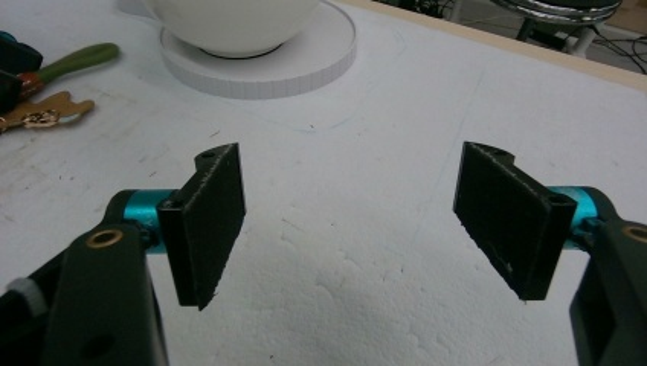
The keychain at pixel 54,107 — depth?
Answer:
0.219 meters.
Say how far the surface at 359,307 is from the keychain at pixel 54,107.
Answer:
0.233 meters.
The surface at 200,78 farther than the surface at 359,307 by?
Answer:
0.092 meters.
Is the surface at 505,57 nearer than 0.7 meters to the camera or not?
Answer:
Yes.
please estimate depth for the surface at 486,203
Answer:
0.095 meters.
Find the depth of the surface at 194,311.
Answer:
0.143 meters.
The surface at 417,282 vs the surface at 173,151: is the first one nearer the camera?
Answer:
Yes.
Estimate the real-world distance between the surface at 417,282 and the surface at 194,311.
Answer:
0.101 meters.
